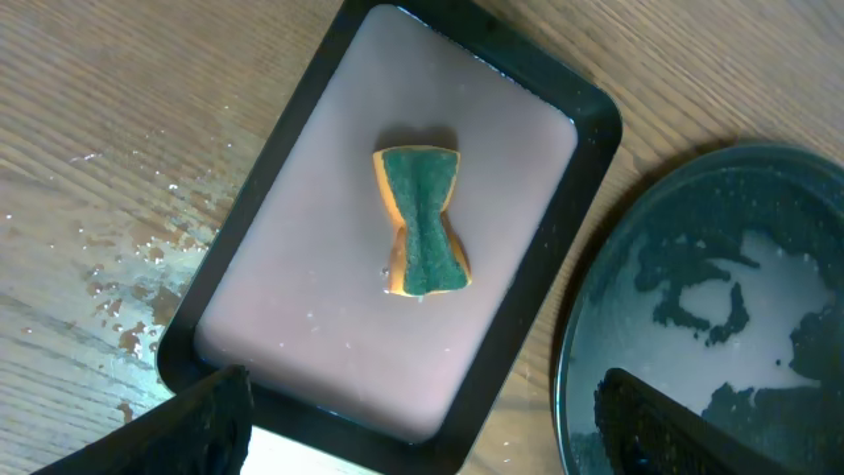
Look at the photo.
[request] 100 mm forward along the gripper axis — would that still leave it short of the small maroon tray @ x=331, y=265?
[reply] Yes
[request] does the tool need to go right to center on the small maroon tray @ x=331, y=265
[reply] No
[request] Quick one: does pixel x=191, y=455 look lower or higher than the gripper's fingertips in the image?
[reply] Lower
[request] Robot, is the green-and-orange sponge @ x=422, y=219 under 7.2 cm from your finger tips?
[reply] No
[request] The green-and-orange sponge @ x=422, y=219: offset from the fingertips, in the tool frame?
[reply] 1 mm to the left, 30 mm down and 162 mm forward
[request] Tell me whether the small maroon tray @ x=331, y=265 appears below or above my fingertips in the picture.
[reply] Above
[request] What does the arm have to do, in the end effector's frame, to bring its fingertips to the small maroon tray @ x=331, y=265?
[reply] 59 mm to the left, 63 mm down and 166 mm forward
